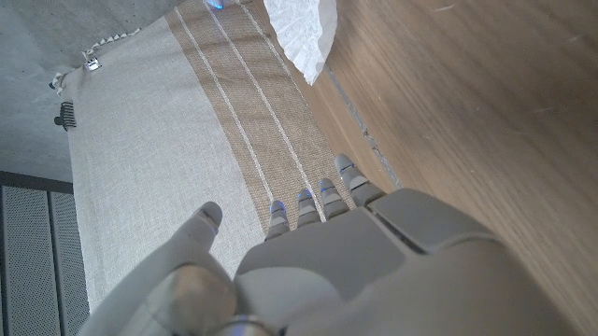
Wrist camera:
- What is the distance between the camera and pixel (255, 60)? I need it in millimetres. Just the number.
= 700
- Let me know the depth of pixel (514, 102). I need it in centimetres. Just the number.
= 10.2
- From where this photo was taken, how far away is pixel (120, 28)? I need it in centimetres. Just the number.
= 81.6
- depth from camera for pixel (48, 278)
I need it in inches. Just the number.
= 41.7
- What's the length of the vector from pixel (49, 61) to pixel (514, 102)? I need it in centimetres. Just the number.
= 130.6
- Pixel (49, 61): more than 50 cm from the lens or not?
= Yes
